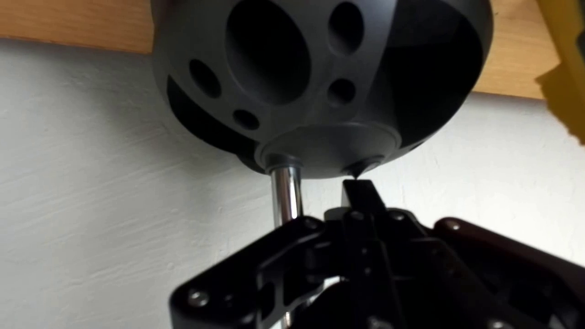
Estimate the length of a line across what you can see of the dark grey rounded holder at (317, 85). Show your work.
Physical size ≈ 15.1 cm
Edge pixels: (160, 89), (471, 89)
Apparent size = 471 - 160 = 311 px
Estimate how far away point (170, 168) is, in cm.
22.9
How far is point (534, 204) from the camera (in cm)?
30.0
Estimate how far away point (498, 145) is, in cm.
31.1
